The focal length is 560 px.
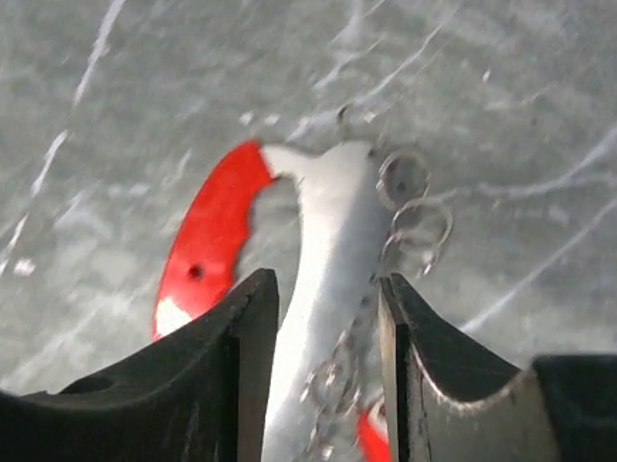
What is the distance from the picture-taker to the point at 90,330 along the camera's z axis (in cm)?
25.6

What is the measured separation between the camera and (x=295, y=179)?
0.757 feet

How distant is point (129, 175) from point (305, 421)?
0.428ft

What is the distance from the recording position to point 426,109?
0.218 meters

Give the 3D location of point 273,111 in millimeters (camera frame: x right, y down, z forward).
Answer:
(-14, -49, 228)

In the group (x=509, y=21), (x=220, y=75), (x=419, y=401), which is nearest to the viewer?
(x=419, y=401)

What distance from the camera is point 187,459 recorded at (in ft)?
0.238

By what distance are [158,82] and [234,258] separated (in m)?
0.080

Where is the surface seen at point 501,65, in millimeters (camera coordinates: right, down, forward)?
(75, -64, 211)

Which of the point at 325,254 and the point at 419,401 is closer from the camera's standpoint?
the point at 419,401

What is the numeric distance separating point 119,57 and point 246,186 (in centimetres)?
7.5

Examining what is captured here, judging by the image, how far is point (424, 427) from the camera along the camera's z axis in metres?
0.070

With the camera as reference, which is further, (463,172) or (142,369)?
(463,172)

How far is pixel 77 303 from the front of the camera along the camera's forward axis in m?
0.255

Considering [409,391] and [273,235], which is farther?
[273,235]

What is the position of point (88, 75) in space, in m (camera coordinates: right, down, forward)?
(-0.092, -0.065, 0.239)

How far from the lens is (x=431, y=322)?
0.336 ft

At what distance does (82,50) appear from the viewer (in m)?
0.238

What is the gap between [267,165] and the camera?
0.232 metres

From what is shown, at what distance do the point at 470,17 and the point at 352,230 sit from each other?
0.315ft

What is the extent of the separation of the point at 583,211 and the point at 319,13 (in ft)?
0.431

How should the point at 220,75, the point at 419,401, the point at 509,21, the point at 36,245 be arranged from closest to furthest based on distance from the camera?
the point at 419,401, the point at 509,21, the point at 220,75, the point at 36,245

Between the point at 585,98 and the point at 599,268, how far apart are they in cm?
6.8
